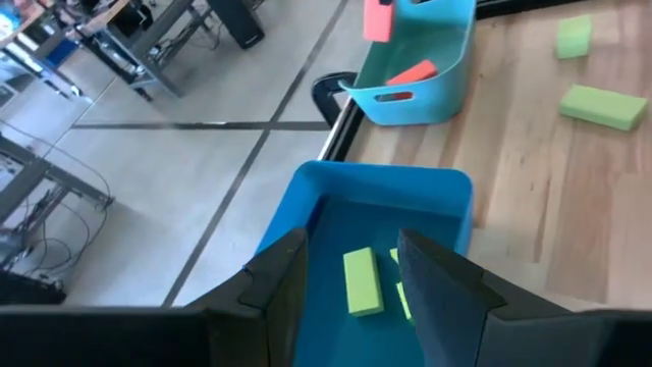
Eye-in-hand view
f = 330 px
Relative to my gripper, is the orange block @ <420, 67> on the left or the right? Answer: right
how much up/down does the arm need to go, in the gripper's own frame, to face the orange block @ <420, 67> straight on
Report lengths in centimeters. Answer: up by 5.5 cm
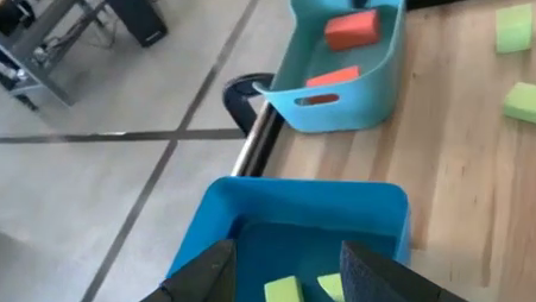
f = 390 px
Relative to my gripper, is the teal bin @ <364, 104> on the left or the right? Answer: right
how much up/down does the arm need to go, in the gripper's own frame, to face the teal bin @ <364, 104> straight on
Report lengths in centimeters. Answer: up by 0.8 cm
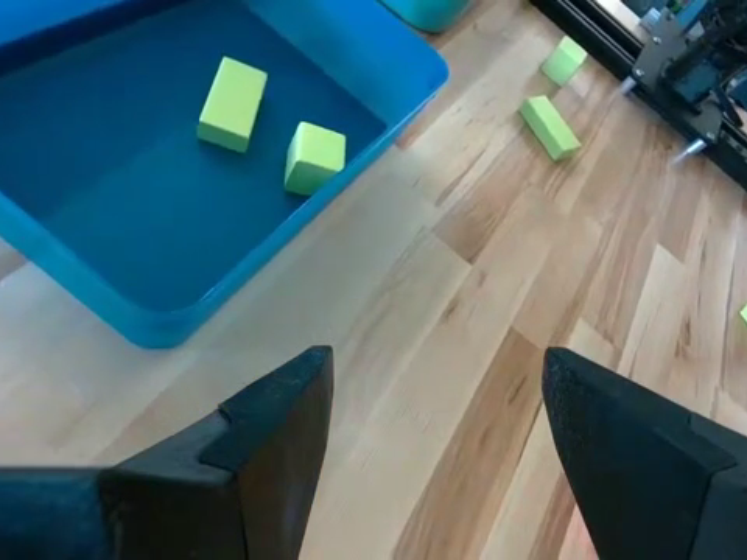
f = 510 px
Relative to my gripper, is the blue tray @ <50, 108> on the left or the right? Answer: left
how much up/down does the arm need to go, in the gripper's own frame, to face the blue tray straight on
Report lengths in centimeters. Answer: up by 5.3 cm
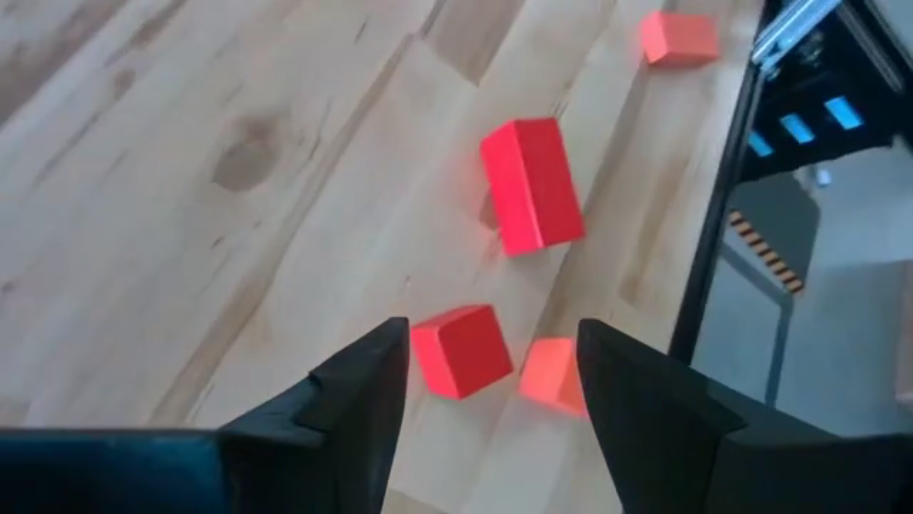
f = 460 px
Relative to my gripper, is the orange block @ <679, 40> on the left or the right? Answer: right
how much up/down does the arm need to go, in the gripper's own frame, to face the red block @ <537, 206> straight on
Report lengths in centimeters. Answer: up by 0.6 cm
